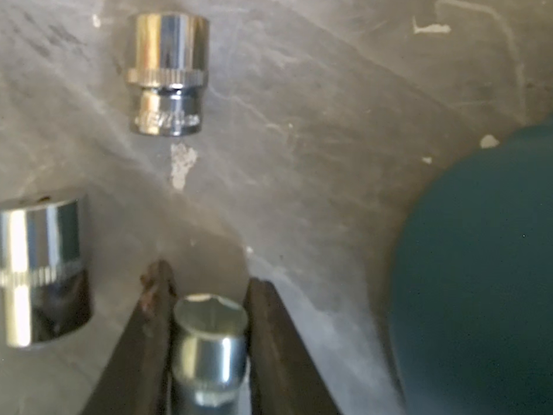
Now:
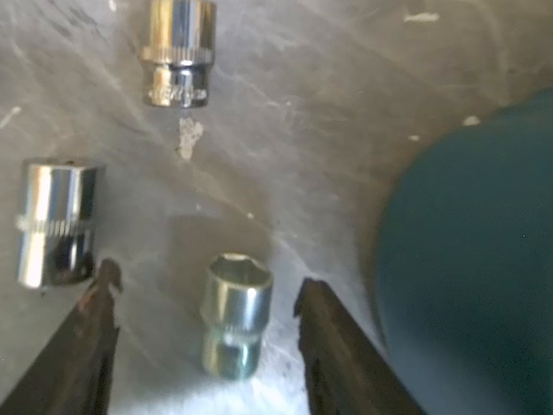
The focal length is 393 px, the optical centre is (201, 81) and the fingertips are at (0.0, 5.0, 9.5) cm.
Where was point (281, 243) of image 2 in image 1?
[283, 280]
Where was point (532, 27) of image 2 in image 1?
[550, 38]
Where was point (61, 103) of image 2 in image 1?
[39, 130]
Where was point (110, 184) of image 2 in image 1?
[96, 218]
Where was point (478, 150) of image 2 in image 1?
[497, 175]
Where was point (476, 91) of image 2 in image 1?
[492, 108]
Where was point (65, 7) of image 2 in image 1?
[44, 24]
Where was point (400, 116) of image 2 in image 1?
[411, 137]
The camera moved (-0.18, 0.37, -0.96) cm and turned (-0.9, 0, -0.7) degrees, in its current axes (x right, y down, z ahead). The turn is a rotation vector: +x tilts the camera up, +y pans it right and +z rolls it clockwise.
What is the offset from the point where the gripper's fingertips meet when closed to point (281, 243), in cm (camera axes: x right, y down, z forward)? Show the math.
Same point in image 1: (283, 280)
Lens distortion: small
With the camera's turn undone = (283, 280) rotated by (0.9, 0, 0.7) degrees = (280, 273)
Disparity in y = 273 - 243 = 30 px
Pixels from centre = 273 - 81 = 192 px
Depth = (focal length · move down - pixels from centre · move ahead) / disparity = (393 · 0.37 - 192 · (-0.96)) / 30 = (145.41 - (-184.32)) / 30 = 329.73 / 30 = 11.0 cm
Right of the camera ≈ 2.2 cm
Down from the camera ≈ 4.2 cm
Offset = (right, down, depth) - fingertips = (2.2, 4.2, 11.0) - (0.0, 5.0, 9.5) = (2.2, -0.8, 1.5) cm
Between the fingers? no
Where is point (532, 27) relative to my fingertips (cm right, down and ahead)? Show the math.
Same point in image 1: (550, 38)
Lens distortion: small
With the camera's turn undone = (550, 38) rotated by (0.9, 0, 0.7) degrees = (551, 36)
Disparity in x = 551 - 532 = 19 px
Pixels from centre = 551 - 201 = 350 px
Depth = (focal length · move right - pixels from centre · move ahead) / disparity = (393 · (-0.18) - 350 · (-0.96)) / 19 = (-70.74 - (-336)) / 19 = 265.26 / 19 = 14.0 cm
Right of the camera = (x - centre x) · depth / focal length = (532 - 201) · 14.0 / 393 = 11.8 cm
Down from the camera = (y - centre y) · depth / focal length = (27 - 81) · 14.0 / 393 = -1.9 cm
Offset = (right, down, depth) - fingertips = (11.8, -1.9, 14.0) - (0.0, 5.0, 9.5) = (11.8, -6.9, 4.5) cm
Between the fingers? no
